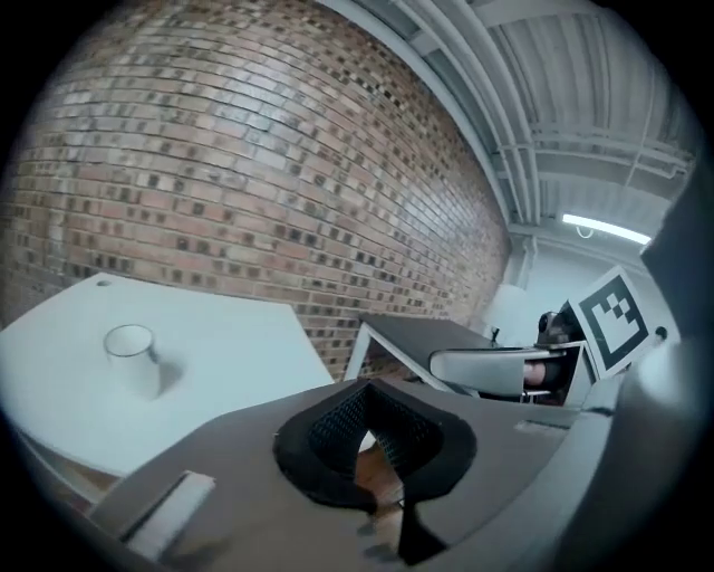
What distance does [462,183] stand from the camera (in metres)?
1.14

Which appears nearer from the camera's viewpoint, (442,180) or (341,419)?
(341,419)

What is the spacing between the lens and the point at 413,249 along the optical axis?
3.334 ft

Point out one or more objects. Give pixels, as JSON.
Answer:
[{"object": "clear cup", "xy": [132, 352]}]

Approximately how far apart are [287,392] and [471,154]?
6.592ft

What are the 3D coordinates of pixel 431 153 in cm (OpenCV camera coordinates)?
(45.3, -86.9, 87.2)

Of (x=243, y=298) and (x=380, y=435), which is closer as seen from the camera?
(x=380, y=435)

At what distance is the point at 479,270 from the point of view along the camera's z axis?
1.78 metres

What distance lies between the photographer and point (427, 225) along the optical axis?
1031 mm

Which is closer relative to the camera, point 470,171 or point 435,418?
point 435,418

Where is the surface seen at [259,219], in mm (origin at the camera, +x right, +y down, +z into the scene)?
(-369, -247, 531)

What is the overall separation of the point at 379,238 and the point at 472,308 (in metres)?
1.88

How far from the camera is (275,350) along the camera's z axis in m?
0.39

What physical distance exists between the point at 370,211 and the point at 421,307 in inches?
32.46

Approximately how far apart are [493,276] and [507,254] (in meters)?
0.75

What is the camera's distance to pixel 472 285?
176.1 cm

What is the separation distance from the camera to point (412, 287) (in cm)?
112.2

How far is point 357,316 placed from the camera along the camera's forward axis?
3.033 feet
